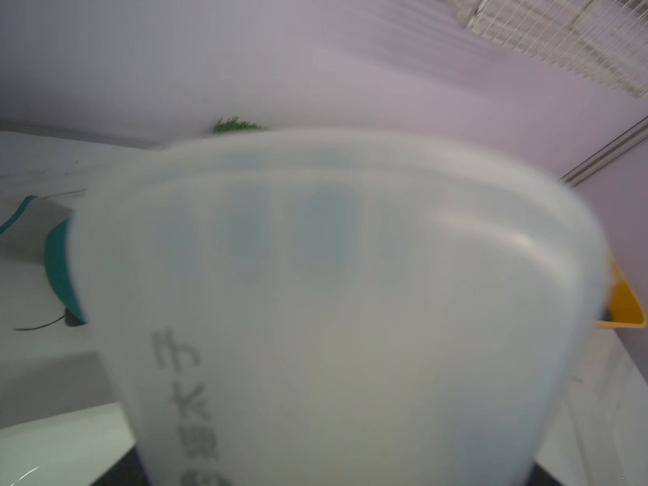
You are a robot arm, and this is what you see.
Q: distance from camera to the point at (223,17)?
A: I'd say 13.1 inches.
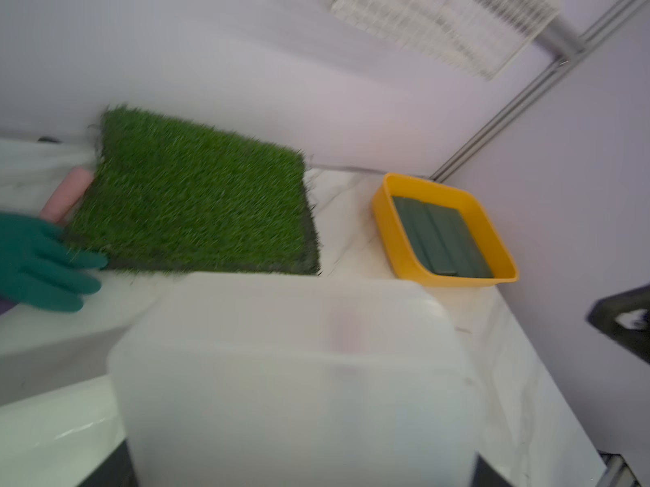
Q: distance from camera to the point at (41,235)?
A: I'd say 10.9 inches.
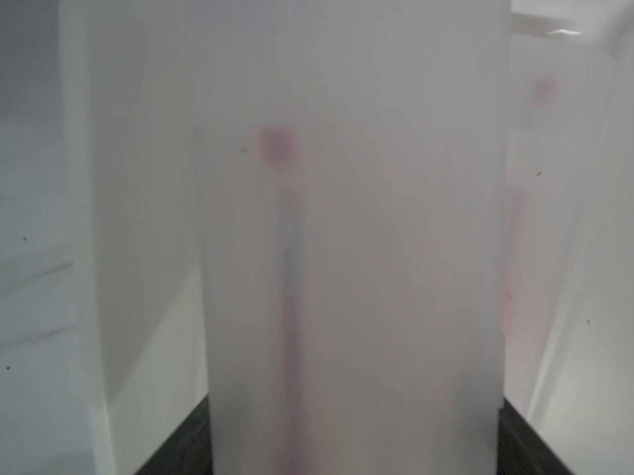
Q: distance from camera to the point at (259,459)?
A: I'd say 2.6 inches.
